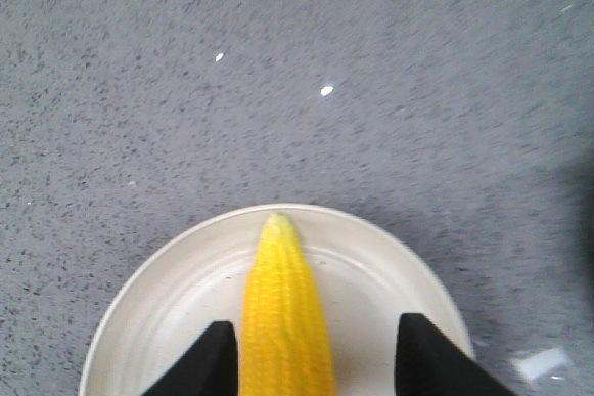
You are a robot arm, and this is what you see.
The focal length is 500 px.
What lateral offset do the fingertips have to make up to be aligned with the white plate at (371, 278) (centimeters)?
Roughly 3.3 cm right for the white plate at (371, 278).
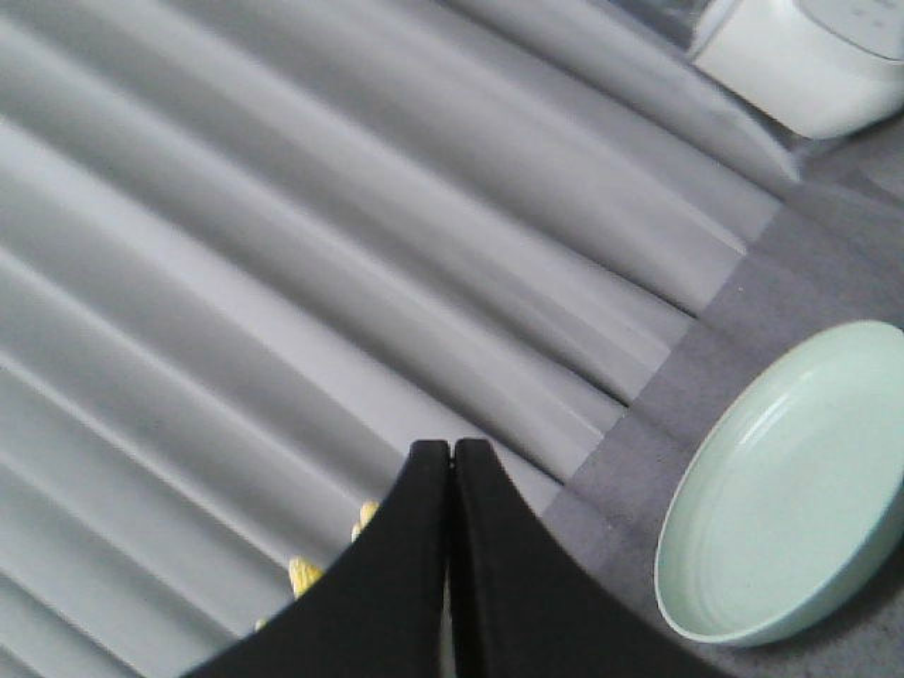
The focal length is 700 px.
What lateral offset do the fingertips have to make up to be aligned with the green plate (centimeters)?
Roughly 17.2 cm right for the green plate.
